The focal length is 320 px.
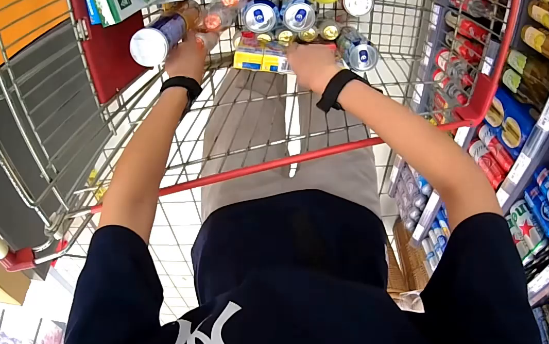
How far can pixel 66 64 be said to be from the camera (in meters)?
0.366

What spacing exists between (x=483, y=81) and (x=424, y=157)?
24.8 cm

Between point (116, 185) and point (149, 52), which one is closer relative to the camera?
point (116, 185)

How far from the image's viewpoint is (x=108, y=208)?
0.295 m

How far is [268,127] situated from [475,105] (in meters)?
0.555

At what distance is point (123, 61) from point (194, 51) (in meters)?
0.127

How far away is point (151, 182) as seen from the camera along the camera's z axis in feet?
1.115

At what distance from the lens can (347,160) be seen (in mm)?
579

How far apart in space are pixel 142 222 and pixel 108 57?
29.9 centimetres

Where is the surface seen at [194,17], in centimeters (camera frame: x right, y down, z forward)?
(-17.0, -32.8, 60.0)

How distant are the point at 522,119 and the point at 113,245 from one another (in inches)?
37.49

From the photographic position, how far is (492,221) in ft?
0.826

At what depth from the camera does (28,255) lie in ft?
1.211

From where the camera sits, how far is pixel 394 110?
0.363 meters

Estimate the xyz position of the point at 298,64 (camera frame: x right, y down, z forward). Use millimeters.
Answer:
(36, -170, 481)

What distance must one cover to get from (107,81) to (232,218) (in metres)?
0.317

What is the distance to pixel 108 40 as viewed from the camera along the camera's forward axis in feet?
1.380

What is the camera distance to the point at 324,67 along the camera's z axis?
437mm

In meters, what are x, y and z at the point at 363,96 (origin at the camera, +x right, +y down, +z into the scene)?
(0.114, -0.099, 0.392)
